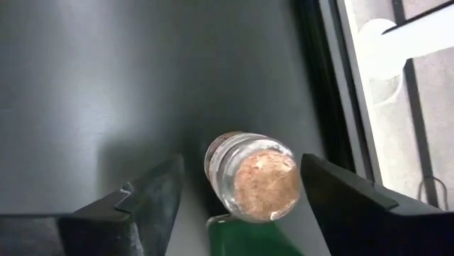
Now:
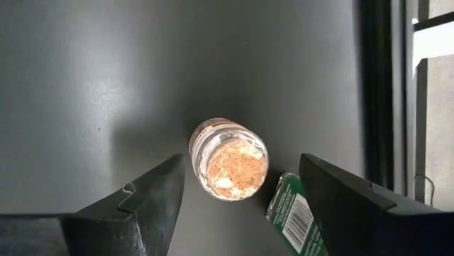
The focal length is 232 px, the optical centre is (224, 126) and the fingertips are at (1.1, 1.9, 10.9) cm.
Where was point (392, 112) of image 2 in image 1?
[347, 132]
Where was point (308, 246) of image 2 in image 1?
out of view
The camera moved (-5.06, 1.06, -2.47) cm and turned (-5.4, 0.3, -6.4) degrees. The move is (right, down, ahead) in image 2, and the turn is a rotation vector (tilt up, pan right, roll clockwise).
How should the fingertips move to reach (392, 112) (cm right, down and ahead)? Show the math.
In image 1: (347, 132)
Lens distortion: small
Without the rotation = (347, 132) rotated by (5.4, -0.3, 6.4) degrees = (345, 124)
Shift in x = 345 - 392 = -47 px
Pixels from centre = 345 - 224 = 121 px
Depth = (focal length · move right - pixels from centre · move ahead) / shift = (232 · (-5.06) - 121 · (-2.47)) / (-47) = (-1173.92 - (-298.87)) / (-47) = -875.05 / (-47) = 18.6 cm
Right of the camera ≈ 13.7 cm
Down from the camera ≈ -1.2 cm
Offset = (right, down, depth) - fingertips = (13.7, -1.2, 18.6) - (1.1, 1.9, 10.9) = (12.6, -3.1, 7.7) cm
Would closing now pinch that exact spot? no
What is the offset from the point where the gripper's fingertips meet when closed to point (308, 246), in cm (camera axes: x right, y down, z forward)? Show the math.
In image 1: out of view, so can't triangulate
Depth by eye ≈ 13.2 cm
Right of the camera = (x - centre x) · depth / focal length = (308 - 224) · 13.2 / 232 = 4.8 cm
Down from the camera = (y - centre y) · depth / focal length = (246 - 126) · 13.2 / 232 = 6.8 cm
Offset = (right, down, depth) - fingertips = (4.8, 6.8, 13.2) - (1.1, 1.9, 10.9) = (3.7, 4.9, 2.3) cm
Would closing now pinch that exact spot? no
